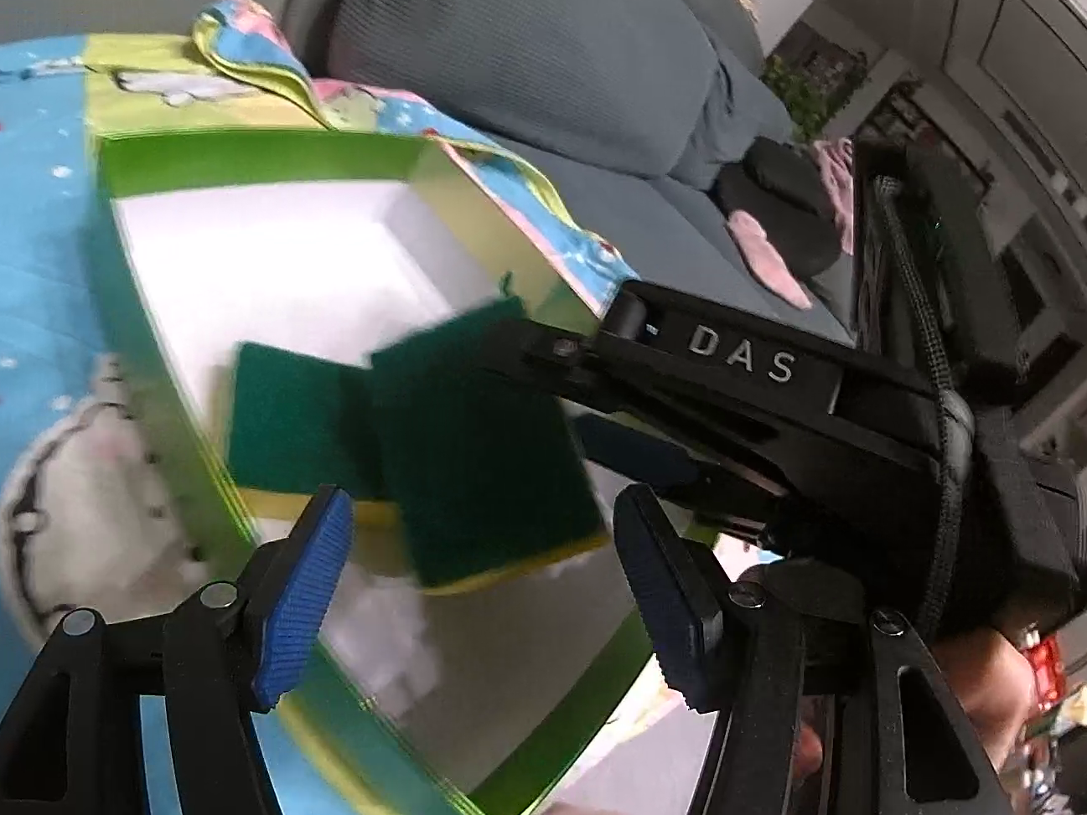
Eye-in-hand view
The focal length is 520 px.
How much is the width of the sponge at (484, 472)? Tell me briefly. The sponge at (484, 472): about 2.5 inches.
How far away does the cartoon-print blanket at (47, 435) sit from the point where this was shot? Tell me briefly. About 5.9 inches from the camera.
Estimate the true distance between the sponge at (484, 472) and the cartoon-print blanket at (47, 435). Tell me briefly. Estimated: 6.9 inches.
